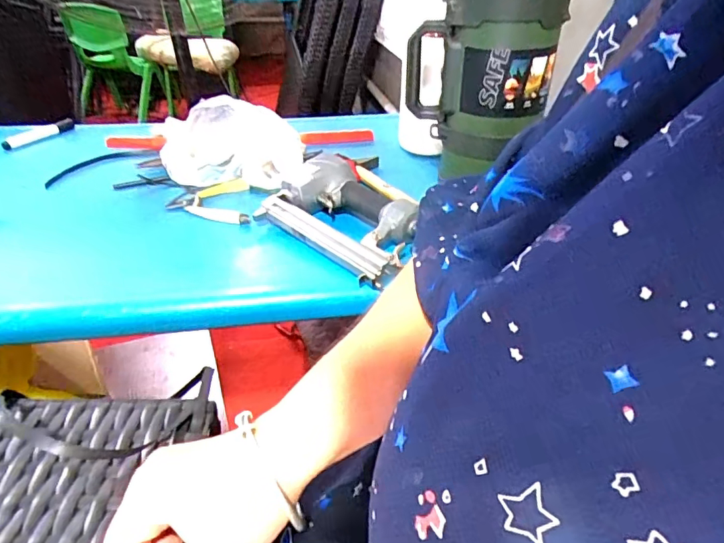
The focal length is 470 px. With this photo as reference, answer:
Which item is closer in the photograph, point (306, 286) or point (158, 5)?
point (306, 286)

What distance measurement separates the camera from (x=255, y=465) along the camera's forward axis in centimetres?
24.8

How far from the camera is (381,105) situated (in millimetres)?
2381

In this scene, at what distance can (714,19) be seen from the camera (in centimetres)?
14.5

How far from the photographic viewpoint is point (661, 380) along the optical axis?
125 mm

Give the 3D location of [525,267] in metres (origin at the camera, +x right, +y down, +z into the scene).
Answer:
(0.054, -0.001, 0.156)

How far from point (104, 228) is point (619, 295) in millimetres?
715

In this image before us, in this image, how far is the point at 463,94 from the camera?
63.1 cm

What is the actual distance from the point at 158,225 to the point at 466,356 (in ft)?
2.06

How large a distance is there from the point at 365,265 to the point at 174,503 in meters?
0.33

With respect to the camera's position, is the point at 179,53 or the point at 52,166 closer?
the point at 52,166

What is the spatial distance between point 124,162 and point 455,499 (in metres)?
0.83

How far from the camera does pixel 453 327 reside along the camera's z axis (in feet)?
0.58

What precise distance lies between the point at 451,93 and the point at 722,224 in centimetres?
57.7

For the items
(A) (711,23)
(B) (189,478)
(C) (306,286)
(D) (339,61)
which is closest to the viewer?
(A) (711,23)

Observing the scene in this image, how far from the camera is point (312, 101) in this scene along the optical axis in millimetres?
2056

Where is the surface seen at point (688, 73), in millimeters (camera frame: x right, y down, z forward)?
(104, -63, 150)

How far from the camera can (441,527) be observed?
0.467 ft

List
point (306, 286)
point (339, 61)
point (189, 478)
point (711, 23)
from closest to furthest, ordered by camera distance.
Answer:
point (711, 23) → point (189, 478) → point (306, 286) → point (339, 61)

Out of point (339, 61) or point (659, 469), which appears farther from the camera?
point (339, 61)

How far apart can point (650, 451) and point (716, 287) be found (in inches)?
1.84

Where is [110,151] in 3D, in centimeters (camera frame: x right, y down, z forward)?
(-44.5, -21.3, 83.8)

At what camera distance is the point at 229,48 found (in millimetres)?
2533
